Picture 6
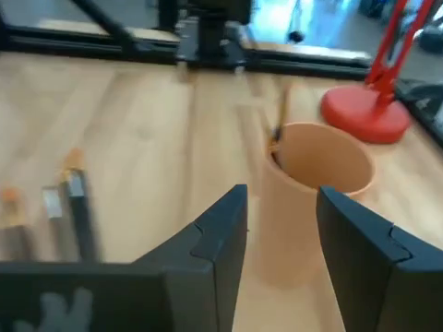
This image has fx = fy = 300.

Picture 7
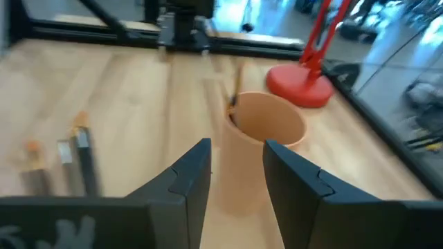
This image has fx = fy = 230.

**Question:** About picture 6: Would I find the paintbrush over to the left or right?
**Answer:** left

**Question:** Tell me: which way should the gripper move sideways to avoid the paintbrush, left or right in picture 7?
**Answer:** right

